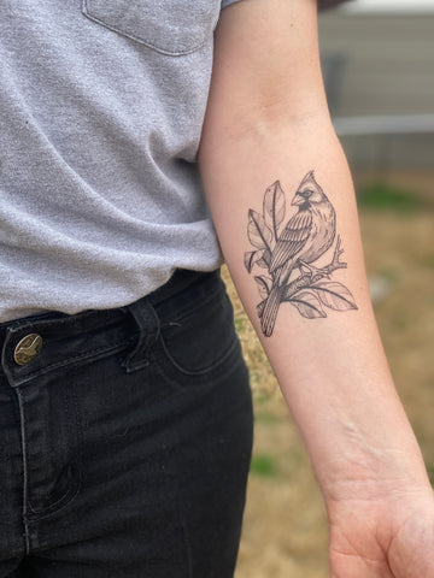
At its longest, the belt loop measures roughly 2 inches.
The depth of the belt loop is 32 inches.
